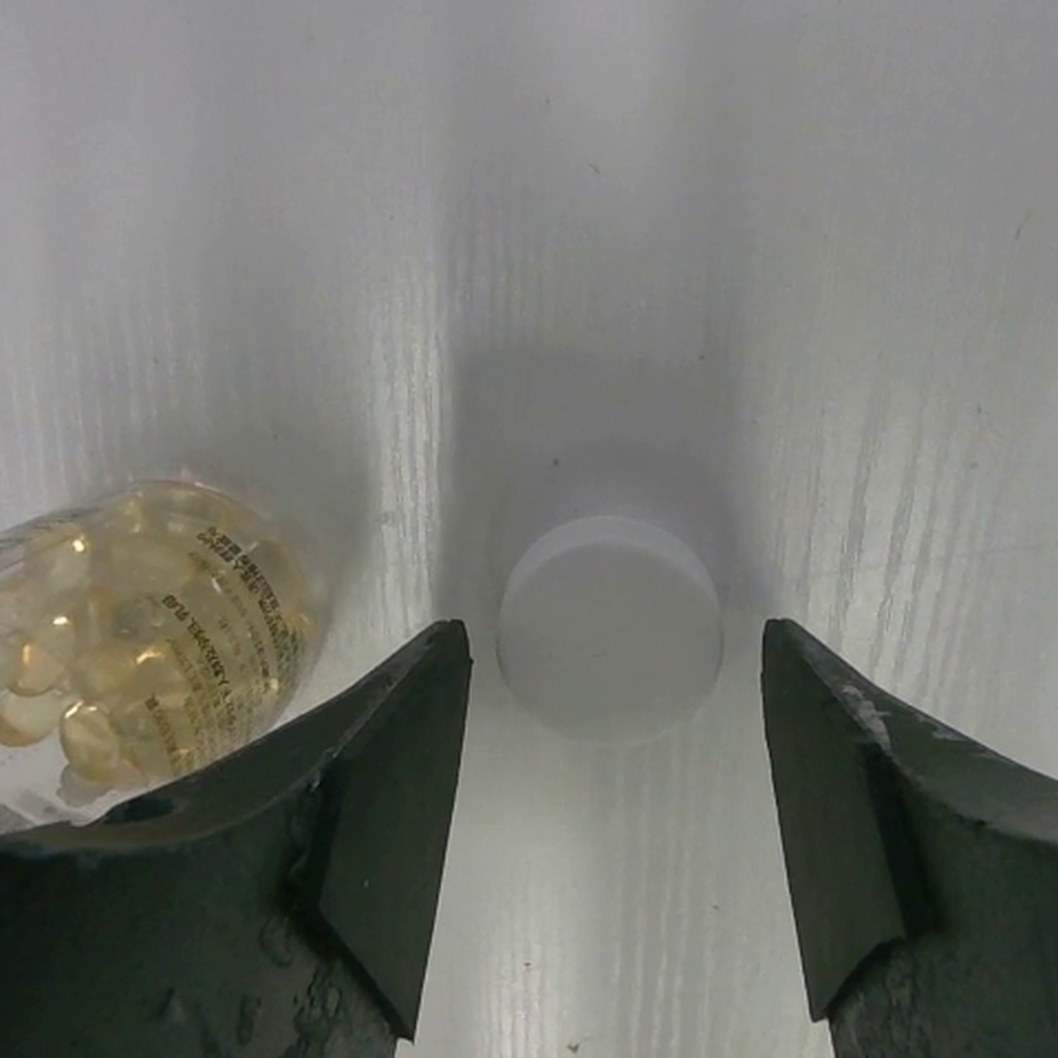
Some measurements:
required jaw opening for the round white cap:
3.8 centimeters
